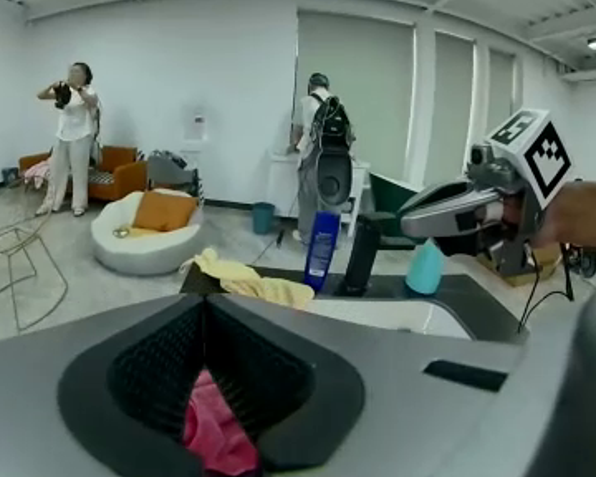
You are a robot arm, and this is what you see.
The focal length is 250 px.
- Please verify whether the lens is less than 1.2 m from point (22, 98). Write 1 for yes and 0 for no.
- 0
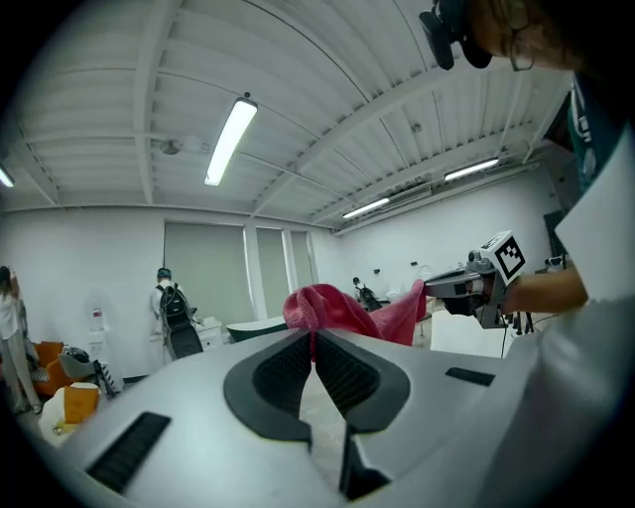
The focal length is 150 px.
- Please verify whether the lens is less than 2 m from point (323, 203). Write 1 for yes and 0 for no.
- 0
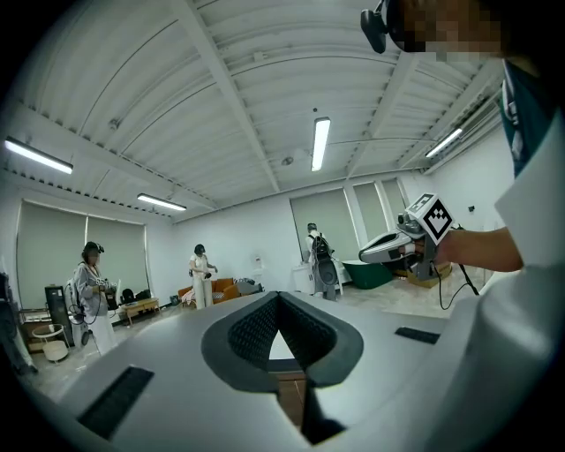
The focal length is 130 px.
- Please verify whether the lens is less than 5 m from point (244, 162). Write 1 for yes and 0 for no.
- 1
